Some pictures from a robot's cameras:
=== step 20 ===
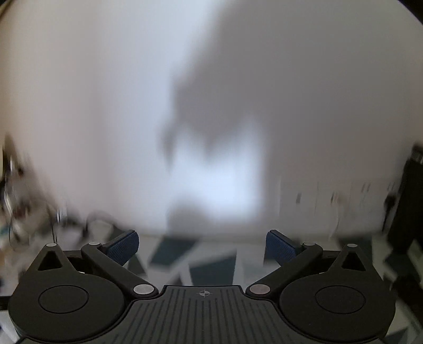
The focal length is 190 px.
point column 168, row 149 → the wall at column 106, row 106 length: 18.9 cm.
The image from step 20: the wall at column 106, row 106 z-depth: 40.4 cm.
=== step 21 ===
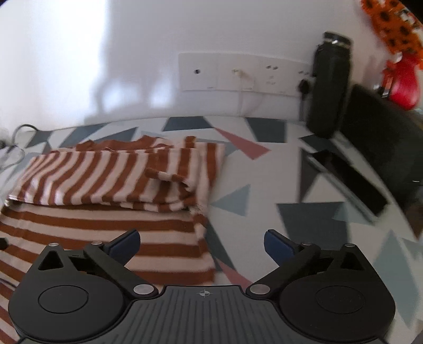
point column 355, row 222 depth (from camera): 21.5 cm.
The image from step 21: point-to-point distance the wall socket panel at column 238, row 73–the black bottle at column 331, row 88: 20.8 cm.
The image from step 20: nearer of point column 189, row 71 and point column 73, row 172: Point column 189, row 71.
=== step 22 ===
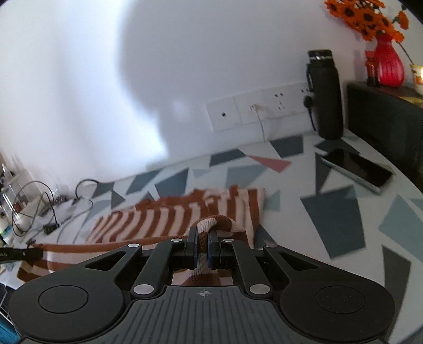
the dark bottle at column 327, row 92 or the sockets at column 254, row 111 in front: The dark bottle.
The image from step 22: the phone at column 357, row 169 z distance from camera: 31.1 cm.
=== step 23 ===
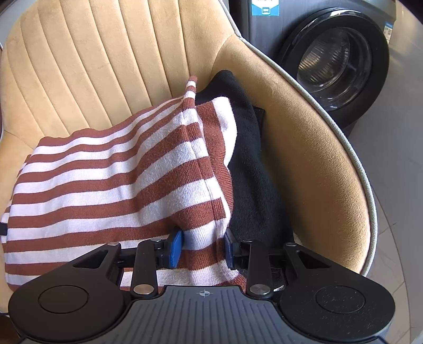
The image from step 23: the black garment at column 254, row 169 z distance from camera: 17.2 cm.
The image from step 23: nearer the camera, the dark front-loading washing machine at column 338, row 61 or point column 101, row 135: Point column 101, row 135.
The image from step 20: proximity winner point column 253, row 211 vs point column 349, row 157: Point column 349, row 157.
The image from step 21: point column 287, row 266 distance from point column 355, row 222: 23.5 cm.
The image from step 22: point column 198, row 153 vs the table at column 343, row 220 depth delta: 35.5 cm.
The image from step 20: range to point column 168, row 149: 42.3 cm.
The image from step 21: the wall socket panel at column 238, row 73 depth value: 38.9 cm.
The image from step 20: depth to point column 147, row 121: 40.0 cm.
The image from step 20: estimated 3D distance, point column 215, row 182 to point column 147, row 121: 19.8 cm.
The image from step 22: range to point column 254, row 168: 46.1 cm.
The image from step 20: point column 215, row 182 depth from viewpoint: 43.3 cm.
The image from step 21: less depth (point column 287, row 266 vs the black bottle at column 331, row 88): Point column 287, row 266.
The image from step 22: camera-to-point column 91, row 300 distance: 4.7 cm.
